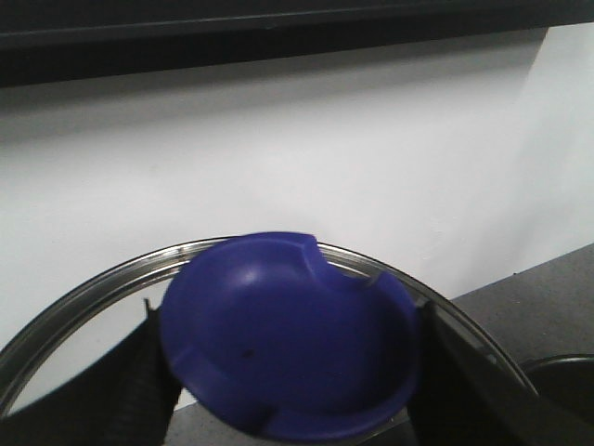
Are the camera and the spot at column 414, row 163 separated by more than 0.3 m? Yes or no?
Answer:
Yes
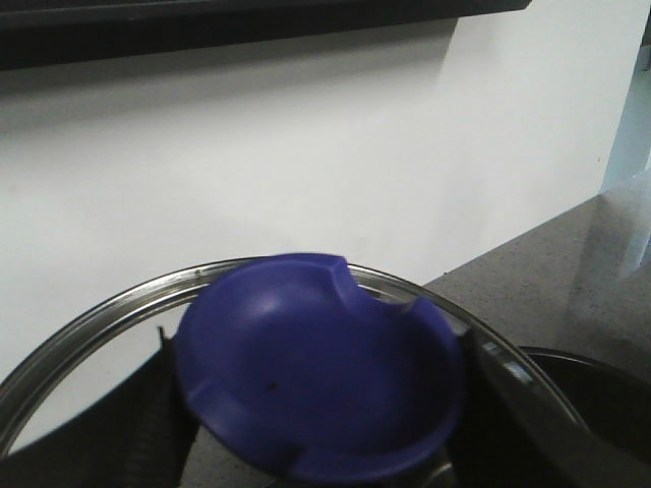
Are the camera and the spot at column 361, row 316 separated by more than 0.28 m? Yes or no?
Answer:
No
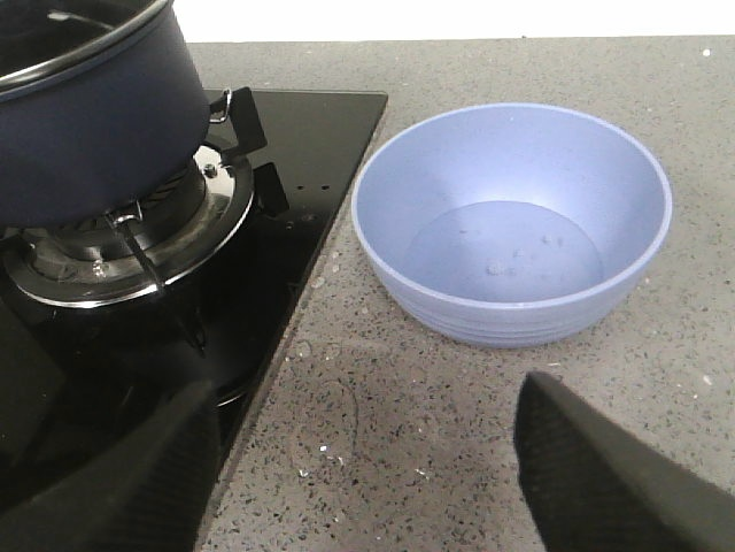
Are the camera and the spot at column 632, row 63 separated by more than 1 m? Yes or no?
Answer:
No
